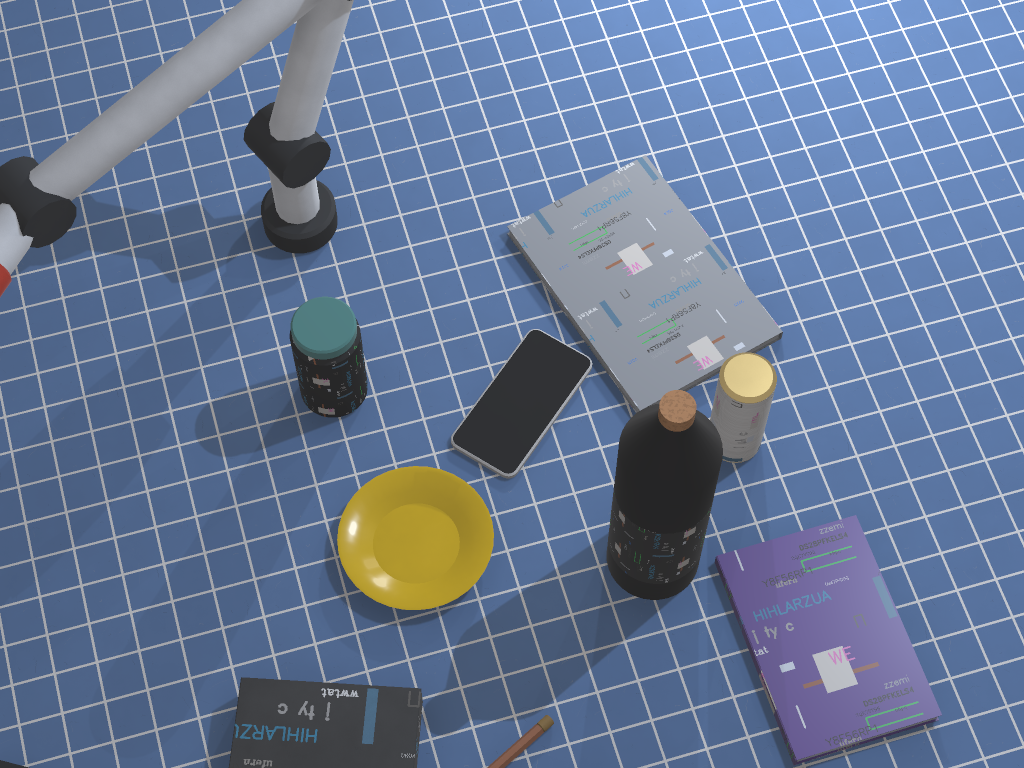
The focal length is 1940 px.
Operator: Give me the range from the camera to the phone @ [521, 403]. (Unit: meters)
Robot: 1.91
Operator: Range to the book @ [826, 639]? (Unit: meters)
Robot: 1.79
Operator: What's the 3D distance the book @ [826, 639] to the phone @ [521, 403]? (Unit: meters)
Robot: 0.37
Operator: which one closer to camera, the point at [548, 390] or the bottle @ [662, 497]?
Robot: bottle @ [662, 497]
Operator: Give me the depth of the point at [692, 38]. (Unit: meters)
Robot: 2.13
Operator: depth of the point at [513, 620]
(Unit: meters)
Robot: 1.81
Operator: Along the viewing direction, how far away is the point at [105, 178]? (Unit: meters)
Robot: 2.04
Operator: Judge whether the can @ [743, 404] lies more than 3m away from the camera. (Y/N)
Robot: N
